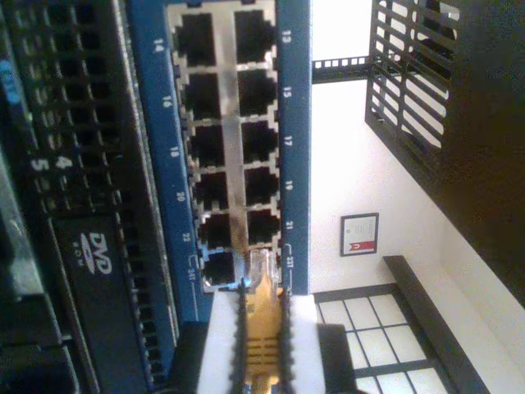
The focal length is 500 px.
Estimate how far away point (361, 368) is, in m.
4.372
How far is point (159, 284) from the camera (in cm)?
14.5
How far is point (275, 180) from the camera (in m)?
0.148
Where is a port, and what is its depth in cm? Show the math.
Location: (261, 184)
Opposite edges: (245, 186), (278, 185)
Span in pixels = √((278 − 245)² + (186 − 185)²) = 33 px
Physical span ≈ 1.0 cm
Depth = focal length × physical span / span in pixels = 500 × 1.0 / 33 = 15.2 cm
